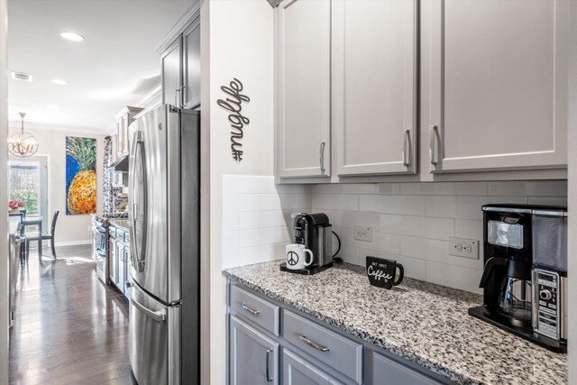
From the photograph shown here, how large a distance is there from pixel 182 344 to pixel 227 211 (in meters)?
0.81

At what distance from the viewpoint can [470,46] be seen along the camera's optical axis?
113cm

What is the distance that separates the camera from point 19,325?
321 cm

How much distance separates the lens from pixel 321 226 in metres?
1.85

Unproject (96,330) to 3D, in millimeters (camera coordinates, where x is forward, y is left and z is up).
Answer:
(3156, 1855, -1329)

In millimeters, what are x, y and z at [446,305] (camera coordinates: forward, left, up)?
(1271, -614, -438)

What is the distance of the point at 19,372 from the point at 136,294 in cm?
122

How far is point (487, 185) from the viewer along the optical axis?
137 centimetres

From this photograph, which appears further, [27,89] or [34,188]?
[34,188]

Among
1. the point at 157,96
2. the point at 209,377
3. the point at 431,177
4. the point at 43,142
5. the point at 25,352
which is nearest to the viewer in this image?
the point at 431,177

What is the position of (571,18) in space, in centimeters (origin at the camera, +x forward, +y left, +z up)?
(59, -51, 32)

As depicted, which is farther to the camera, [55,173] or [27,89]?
[55,173]

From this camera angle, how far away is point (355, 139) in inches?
59.8

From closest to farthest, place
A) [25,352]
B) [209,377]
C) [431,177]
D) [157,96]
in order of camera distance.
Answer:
[431,177] → [209,377] → [25,352] → [157,96]

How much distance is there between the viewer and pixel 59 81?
14.5 feet

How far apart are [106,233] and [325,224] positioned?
3788 mm

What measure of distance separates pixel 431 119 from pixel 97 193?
27.6 ft

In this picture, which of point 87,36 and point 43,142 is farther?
point 43,142

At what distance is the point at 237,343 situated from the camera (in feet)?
5.62

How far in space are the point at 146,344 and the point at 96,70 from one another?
3.49m

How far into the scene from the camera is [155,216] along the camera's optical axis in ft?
6.22

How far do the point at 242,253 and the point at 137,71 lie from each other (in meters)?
3.29

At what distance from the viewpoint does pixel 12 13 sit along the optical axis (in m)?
2.73
